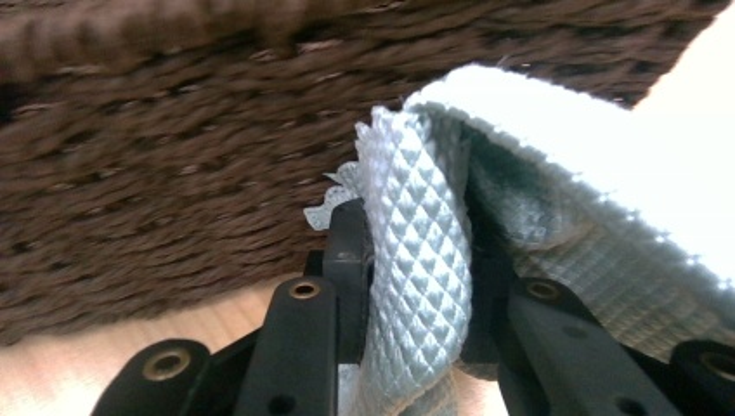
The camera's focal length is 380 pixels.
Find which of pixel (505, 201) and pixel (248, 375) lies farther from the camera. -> pixel (505, 201)
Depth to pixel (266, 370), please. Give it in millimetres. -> about 53 millimeters
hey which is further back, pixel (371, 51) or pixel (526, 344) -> pixel (371, 51)
